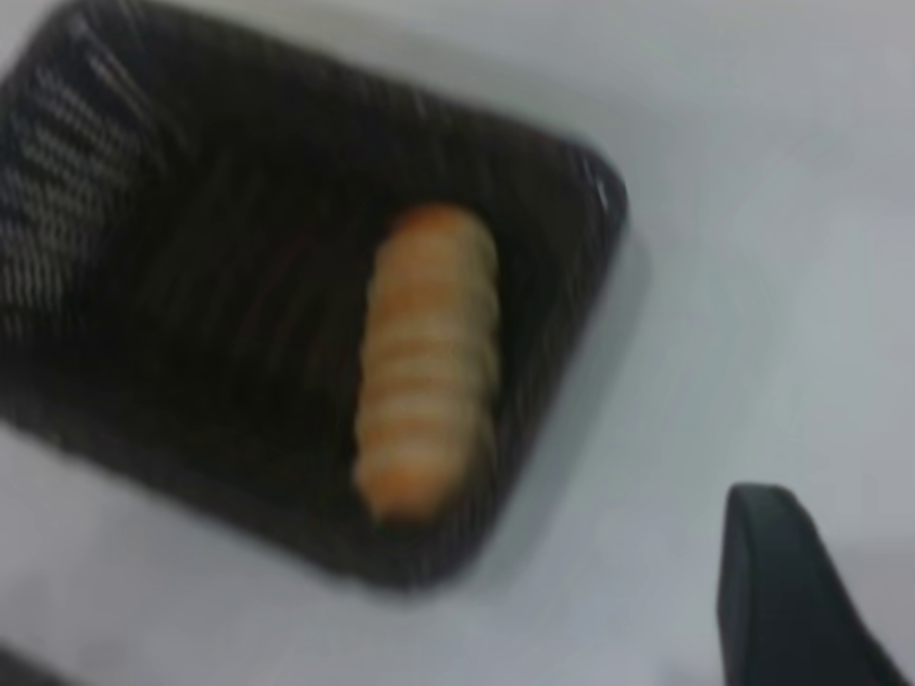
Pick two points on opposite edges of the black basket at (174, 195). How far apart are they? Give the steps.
True span ≈ 19.2 cm
Edge pixels: (187, 503), (346, 63)
Span in the image = √((346 − 187)² + (503 − 63)²) = 468 px
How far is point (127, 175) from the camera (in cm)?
51.0
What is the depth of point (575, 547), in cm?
44.1
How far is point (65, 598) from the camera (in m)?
0.48
